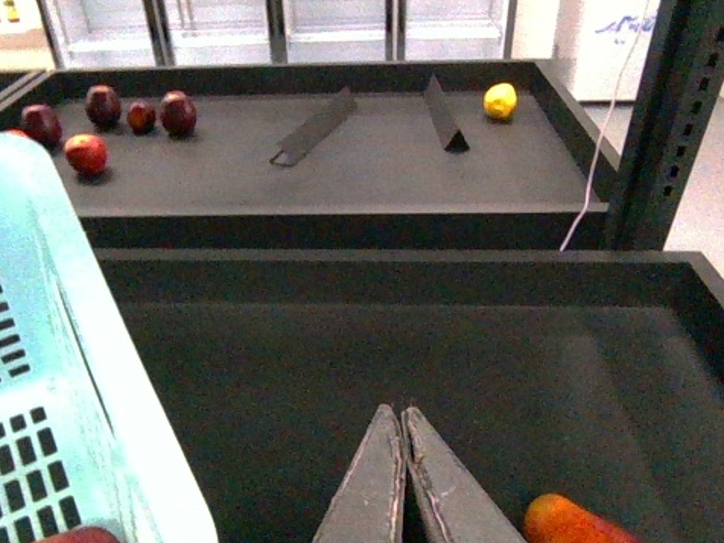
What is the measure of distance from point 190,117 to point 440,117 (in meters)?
0.52

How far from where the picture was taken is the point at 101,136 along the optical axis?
1.28m

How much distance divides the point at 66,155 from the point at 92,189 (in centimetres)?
10.1

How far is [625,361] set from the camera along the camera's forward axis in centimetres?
70.2

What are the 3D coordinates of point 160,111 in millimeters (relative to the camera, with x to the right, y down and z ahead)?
(-418, -331, 1256)

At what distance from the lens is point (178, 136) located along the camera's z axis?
1263 millimetres

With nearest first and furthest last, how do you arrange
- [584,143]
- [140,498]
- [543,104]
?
[140,498] → [584,143] → [543,104]

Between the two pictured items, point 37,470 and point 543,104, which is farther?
point 543,104

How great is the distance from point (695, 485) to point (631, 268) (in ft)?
0.93

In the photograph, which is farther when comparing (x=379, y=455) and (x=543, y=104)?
(x=543, y=104)

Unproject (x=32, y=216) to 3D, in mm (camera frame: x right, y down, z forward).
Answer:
(-172, -29, 312)

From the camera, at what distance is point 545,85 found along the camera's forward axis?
1.35 meters

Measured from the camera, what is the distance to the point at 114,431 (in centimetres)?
21.5

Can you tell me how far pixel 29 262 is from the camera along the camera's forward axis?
350 millimetres

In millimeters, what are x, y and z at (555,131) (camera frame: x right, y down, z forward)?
(397, -286, 1257)

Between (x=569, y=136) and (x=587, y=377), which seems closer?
(x=587, y=377)

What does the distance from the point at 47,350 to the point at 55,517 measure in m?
0.11

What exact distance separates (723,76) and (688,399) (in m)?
0.34

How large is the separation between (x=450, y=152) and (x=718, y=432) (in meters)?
0.71

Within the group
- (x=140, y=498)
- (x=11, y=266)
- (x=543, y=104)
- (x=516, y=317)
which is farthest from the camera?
(x=543, y=104)

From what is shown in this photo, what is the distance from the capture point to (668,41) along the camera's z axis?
653 mm

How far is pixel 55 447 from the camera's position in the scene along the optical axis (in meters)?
0.39

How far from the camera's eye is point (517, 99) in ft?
4.68
